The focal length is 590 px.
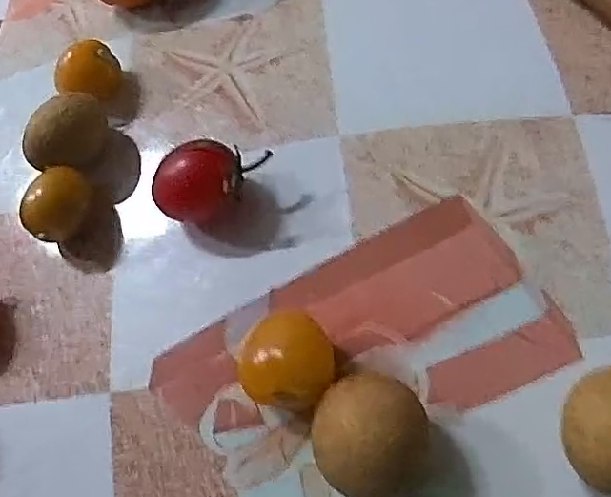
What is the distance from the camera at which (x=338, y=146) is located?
159 mm

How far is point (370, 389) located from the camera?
112 mm

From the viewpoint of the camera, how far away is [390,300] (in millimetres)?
139

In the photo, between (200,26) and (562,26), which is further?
(200,26)

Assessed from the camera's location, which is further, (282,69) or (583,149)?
(282,69)

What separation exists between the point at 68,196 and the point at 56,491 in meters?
0.08

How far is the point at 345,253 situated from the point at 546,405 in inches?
2.40

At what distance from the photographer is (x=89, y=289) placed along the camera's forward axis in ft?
0.52

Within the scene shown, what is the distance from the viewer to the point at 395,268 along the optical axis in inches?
5.61

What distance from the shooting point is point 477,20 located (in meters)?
0.17

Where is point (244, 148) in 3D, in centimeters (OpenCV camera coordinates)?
(-1.7, -2.9, 16.5)

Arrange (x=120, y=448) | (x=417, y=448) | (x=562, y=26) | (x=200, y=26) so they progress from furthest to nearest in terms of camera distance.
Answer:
(x=200, y=26) → (x=562, y=26) → (x=120, y=448) → (x=417, y=448)

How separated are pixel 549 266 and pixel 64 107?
13.7cm

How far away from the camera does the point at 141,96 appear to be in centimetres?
18.2

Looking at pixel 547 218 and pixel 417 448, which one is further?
pixel 547 218

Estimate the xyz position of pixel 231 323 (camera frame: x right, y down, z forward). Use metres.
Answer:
(-0.019, 0.018, 0.145)

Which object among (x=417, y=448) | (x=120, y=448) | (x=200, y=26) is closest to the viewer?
(x=417, y=448)

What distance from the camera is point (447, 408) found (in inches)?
5.00

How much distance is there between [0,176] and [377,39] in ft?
0.43

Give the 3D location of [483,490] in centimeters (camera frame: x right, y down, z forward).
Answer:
(4.0, 5.3, 11.8)

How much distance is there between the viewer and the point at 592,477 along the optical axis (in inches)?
4.02

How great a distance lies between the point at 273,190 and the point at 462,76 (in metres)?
0.06

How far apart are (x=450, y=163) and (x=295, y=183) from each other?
0.04 metres
